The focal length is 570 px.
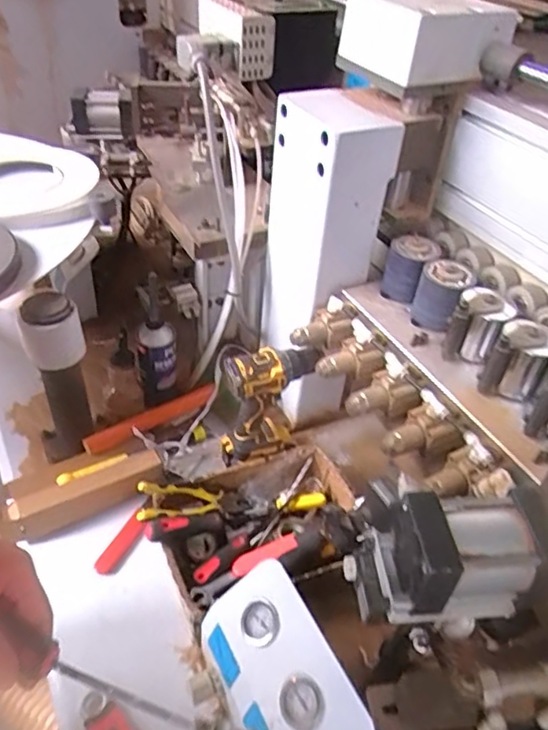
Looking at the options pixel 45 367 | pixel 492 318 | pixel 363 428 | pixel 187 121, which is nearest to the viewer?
pixel 492 318

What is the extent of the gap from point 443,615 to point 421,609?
3.3cm

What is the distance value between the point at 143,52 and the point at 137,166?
45.3 centimetres

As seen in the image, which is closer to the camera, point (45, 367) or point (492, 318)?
point (492, 318)

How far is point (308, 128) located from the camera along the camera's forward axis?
2.360ft

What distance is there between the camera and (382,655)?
747 mm

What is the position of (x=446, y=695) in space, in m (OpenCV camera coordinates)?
(0.138, 0.265, 0.463)

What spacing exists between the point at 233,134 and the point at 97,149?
1.393ft

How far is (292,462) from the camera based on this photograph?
2.942 feet

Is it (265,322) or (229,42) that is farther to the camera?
(265,322)

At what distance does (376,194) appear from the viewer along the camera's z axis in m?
0.762

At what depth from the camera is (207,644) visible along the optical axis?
67.8 centimetres

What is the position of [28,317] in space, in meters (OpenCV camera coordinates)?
(-0.330, -0.064, 0.766)

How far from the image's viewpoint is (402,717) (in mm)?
466

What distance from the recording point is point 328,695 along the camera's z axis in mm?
566

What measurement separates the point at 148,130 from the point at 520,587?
3.416ft

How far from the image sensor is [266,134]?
88.2 cm

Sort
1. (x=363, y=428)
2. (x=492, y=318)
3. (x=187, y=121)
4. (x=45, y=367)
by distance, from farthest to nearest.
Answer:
(x=187, y=121), (x=363, y=428), (x=45, y=367), (x=492, y=318)

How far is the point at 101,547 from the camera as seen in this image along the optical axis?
817 mm

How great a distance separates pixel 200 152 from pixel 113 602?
738 mm

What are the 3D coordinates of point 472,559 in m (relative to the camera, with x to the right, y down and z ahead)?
(0.154, 0.151, 0.447)

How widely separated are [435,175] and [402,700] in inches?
25.43

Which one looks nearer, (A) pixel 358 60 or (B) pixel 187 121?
(A) pixel 358 60
